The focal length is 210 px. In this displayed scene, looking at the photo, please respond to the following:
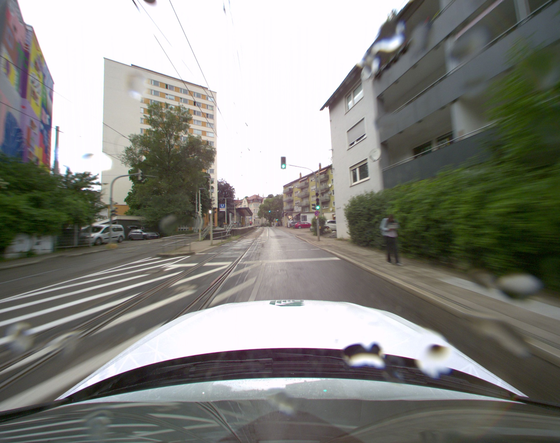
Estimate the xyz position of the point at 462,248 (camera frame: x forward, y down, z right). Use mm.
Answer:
(5647, 762, 4823)

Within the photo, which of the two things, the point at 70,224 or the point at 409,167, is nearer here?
the point at 409,167

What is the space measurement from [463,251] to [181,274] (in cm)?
791

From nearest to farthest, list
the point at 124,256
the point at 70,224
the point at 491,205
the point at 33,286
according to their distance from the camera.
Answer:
1. the point at 491,205
2. the point at 33,286
3. the point at 124,256
4. the point at 70,224

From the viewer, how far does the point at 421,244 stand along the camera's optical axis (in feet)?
23.0

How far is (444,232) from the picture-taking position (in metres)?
6.11

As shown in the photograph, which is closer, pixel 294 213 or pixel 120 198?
pixel 120 198

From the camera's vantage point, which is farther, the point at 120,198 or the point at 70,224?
the point at 120,198

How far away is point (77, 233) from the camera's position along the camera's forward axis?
50.6 ft

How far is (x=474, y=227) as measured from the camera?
4894mm

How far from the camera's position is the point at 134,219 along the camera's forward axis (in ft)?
96.9

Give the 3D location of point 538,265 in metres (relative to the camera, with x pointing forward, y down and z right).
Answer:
(4.06, 0.85, 4.94)

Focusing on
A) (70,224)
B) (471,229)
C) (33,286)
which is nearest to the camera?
(471,229)

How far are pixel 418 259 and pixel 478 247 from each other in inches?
73.2

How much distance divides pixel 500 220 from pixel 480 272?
1507 millimetres

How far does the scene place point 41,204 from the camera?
13.1 m

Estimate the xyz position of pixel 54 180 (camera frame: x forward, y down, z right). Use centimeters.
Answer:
(1409, -264, -1541)

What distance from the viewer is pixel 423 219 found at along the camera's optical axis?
6.51 m

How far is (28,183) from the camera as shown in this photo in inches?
505

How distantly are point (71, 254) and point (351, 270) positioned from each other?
15.8 m

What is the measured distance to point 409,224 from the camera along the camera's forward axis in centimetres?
677

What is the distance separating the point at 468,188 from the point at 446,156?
461cm

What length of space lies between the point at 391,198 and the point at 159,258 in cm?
1057
